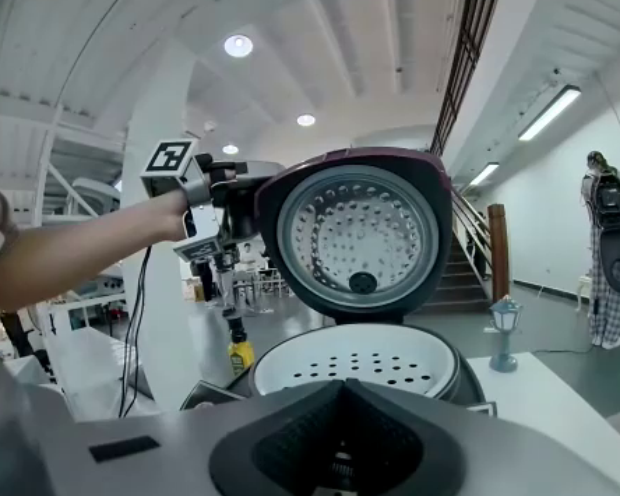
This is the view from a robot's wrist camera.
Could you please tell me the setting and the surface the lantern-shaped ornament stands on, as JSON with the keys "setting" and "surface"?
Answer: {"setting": "large indoor room with white walls and a staircase", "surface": "white table"}
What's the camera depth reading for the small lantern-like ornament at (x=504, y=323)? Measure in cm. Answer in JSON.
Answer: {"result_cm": 34.0}
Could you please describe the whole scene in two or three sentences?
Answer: An open rice cooker with a dark reddish lid and a white perforated steamer tray sits on a white table, with part of a dark gripper in the foreground. An arm reaches in from the left, with a device bearing black-and-white square markers near the hand, and a small lantern-shaped ornament stands to the right. Behind them is a bright, spacious room with white walls, ceiling lights and a staircase.
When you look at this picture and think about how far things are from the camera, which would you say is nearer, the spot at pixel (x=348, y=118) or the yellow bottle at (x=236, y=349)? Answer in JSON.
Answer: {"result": "yellow bottle at (x=236, y=349)"}
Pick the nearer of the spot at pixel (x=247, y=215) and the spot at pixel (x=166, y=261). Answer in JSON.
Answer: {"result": "spot at pixel (x=247, y=215)"}
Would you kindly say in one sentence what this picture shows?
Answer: The picture shows an open rice cooker on a white table in a large indoor space, with a person's arm extended towards its raised lid.
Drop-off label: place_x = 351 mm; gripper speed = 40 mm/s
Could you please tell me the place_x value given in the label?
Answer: 351 mm
